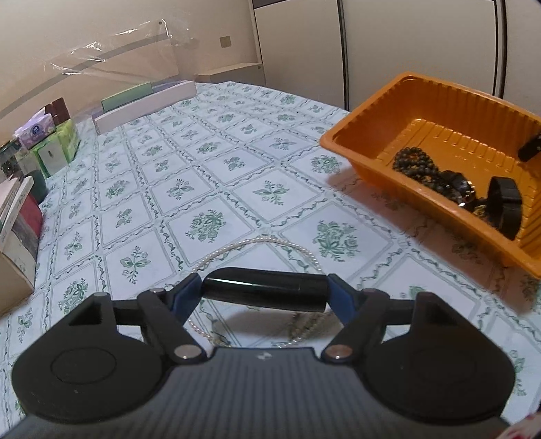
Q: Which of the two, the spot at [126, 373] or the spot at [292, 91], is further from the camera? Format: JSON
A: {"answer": "spot at [292, 91]"}
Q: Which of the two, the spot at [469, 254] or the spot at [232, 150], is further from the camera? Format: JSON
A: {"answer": "spot at [232, 150]"}
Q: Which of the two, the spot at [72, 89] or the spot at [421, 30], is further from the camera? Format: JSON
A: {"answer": "spot at [72, 89]"}
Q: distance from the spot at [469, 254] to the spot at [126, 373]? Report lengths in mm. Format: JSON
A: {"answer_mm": 255}
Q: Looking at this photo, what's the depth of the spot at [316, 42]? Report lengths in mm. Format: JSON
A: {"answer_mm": 1282}
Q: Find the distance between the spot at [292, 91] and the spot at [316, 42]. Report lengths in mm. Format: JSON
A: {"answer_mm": 464}
